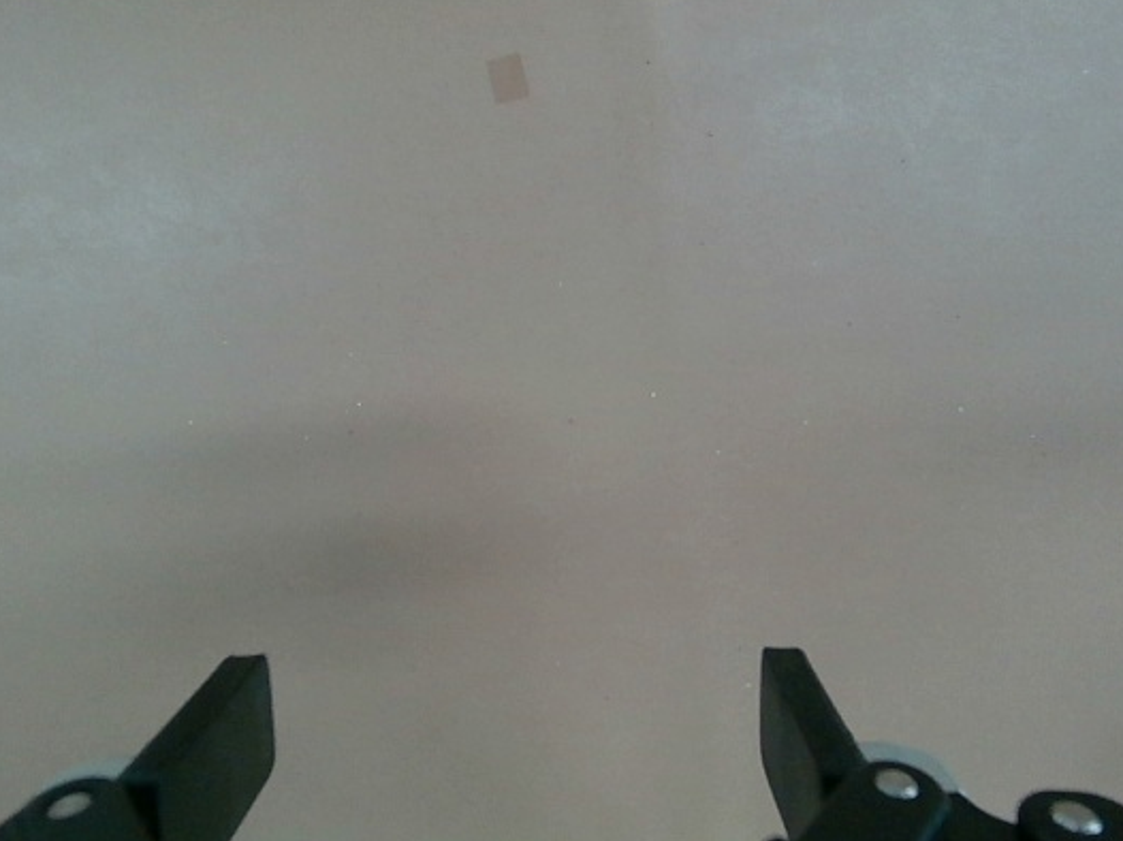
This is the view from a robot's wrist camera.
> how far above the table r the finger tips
The tips are 0.429 m up.
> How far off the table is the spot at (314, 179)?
It's 0.000 m up.
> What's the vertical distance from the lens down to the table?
The camera is at 0.582 m.
